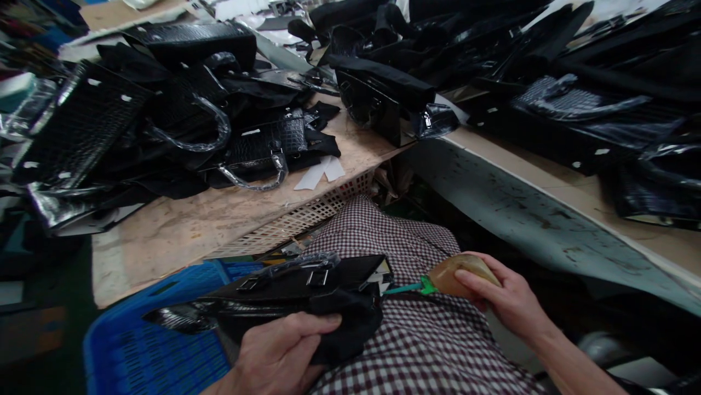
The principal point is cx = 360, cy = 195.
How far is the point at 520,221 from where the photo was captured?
0.396 metres

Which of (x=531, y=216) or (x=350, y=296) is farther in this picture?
(x=531, y=216)

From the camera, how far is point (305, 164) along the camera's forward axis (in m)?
0.397

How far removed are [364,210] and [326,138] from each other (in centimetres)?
27.4

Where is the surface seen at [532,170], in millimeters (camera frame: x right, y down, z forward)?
(334, -65, 332)

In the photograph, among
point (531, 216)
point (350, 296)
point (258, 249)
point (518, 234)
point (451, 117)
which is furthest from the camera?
point (258, 249)

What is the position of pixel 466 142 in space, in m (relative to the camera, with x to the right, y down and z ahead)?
(0.235, -0.155, 0.379)

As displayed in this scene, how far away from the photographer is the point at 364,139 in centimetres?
44.3

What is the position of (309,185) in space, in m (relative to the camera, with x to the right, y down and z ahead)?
(-0.117, -0.028, 0.389)

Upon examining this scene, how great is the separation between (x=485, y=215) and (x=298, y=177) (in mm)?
521

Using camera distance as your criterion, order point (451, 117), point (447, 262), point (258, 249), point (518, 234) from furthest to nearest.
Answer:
1. point (258, 249)
2. point (518, 234)
3. point (451, 117)
4. point (447, 262)

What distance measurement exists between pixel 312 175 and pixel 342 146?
0.131 meters

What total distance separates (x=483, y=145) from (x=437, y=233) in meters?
0.338

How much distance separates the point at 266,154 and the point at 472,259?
1.400 feet

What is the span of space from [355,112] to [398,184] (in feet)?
2.008

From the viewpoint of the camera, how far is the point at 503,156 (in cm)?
35.3

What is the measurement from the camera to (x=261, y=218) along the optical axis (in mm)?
363

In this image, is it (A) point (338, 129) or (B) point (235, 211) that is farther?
(A) point (338, 129)

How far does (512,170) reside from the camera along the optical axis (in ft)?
1.099

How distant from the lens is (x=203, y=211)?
386 mm

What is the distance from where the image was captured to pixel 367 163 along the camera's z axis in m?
0.409

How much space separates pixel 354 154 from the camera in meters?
0.424
